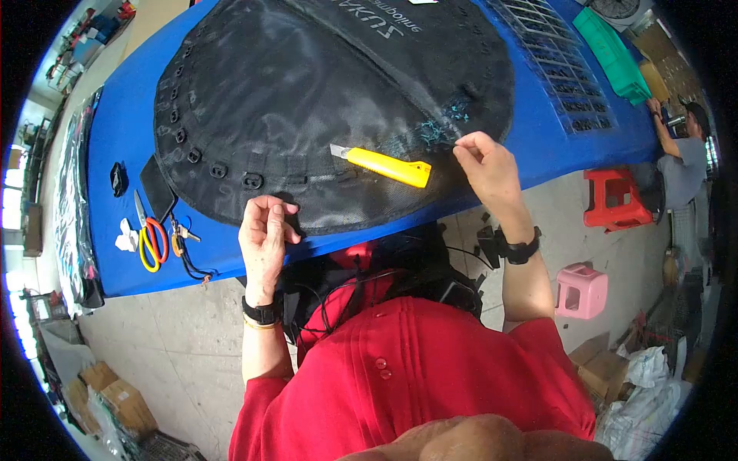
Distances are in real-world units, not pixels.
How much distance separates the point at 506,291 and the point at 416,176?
24.7 cm

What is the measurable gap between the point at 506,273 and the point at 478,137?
219 millimetres

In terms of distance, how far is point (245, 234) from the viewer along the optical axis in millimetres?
290

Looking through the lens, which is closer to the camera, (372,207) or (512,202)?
(512,202)

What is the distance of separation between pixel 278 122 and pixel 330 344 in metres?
0.364

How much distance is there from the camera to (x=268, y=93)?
1.257ft

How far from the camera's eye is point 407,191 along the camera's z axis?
36.6 centimetres

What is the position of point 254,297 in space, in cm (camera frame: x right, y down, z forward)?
(-16.5, 10.7, 30.8)

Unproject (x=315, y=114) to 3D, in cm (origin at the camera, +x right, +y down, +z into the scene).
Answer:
(-9.0, -19.3, 37.3)

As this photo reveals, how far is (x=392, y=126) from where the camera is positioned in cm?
36.9

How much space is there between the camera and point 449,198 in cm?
42.1

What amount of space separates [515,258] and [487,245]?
49mm

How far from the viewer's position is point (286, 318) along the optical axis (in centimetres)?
36.1

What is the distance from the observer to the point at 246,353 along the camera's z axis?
317mm

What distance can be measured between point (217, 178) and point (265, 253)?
0.191 metres

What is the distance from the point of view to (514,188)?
263mm

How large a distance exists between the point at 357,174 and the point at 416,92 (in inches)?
7.41

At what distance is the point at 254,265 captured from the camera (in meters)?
0.296

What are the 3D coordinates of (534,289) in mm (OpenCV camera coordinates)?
(255, 98, 282)
